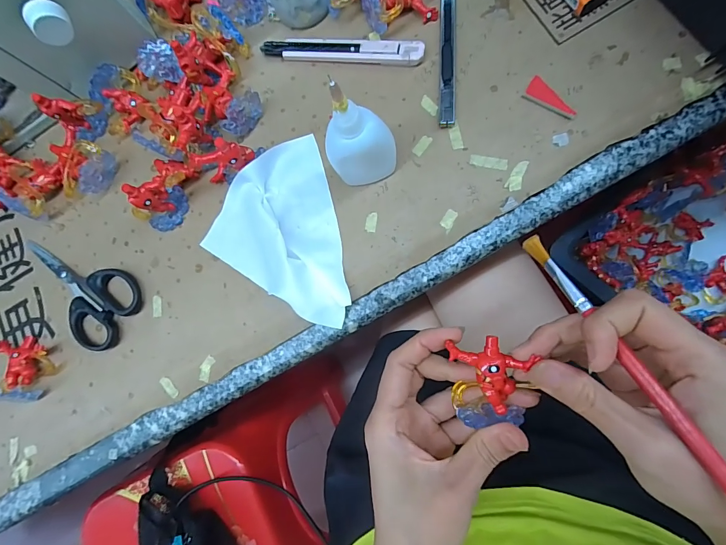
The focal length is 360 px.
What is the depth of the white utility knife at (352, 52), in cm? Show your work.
Edges: (260, 48), (425, 53)
Real size parallel to the image plane: about 12.8 cm
Apparent size = sqrt((425 - 260)^2 + (53 - 48)^2) = 165 px
Depth = focal length * real size / apparent size = 360 * 12.8 / 165 = 27.9 cm
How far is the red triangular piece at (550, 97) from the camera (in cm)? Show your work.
Edges: (532, 78), (572, 118)
Real size parallel to the image plane: about 3.9 cm
Apparent size = sqrt((572 - 532)^2 + (118 - 78)^2) = 57 px
Depth = focal length * real size / apparent size = 360 * 3.9 / 57 = 24.6 cm
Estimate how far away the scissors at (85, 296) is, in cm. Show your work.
Edges: (37, 243), (90, 350)
Real size parallel to the image plane: about 9.9 cm
Apparent size = sqrt((90 - 37)^2 + (350 - 243)^2) = 119 px
Depth = focal length * real size / apparent size = 360 * 9.9 / 119 = 29.9 cm
